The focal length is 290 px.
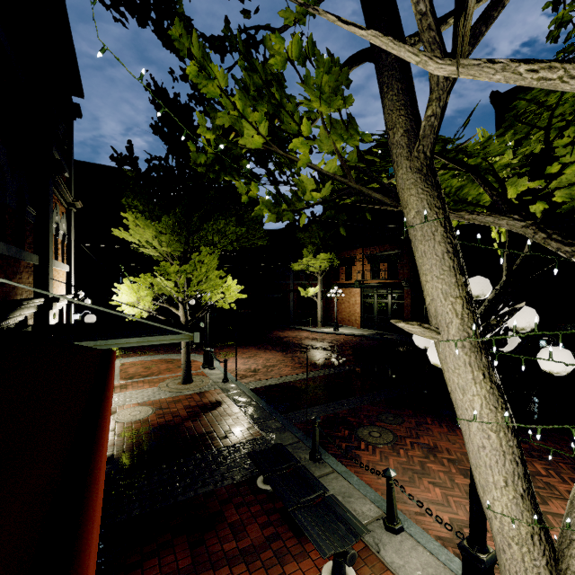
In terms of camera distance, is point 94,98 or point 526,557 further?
point 94,98

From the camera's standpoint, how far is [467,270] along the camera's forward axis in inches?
669

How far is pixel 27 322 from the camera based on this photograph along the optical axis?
5.50 m

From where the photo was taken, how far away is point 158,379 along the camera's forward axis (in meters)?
11.3

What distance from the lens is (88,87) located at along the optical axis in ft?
254

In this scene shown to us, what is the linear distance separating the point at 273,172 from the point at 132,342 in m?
3.83

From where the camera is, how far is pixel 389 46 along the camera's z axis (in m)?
1.35

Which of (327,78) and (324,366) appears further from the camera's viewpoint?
(324,366)

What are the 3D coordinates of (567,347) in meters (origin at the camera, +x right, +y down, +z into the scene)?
(14.55, 3.11, 14.95)

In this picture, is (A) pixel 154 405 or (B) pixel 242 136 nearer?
(B) pixel 242 136

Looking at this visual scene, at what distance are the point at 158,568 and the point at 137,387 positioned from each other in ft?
25.2

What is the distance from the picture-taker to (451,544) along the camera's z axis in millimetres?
4176

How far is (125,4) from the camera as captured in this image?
3.81 meters

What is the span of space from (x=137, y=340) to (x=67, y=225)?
6.78 meters

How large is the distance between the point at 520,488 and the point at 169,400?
9.34 metres

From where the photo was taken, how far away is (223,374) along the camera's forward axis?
1192cm

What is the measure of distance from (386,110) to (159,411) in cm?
905

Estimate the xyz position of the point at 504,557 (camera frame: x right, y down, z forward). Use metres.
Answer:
(1.49, 1.85, 1.97)

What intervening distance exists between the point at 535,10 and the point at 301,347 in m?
112

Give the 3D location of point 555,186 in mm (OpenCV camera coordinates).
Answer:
(2296, -865, 2461)

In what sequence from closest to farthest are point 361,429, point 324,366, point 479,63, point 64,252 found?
point 479,63, point 361,429, point 64,252, point 324,366

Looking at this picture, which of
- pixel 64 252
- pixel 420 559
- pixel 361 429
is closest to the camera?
pixel 420 559

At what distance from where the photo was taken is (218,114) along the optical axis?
2.72 m
